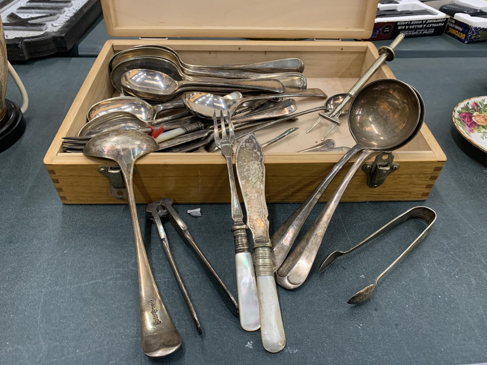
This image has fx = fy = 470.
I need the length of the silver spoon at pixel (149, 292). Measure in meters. 0.174 m.
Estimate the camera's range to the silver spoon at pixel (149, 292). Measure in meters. 0.345 m.
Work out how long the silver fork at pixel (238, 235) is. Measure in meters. 0.166 m.
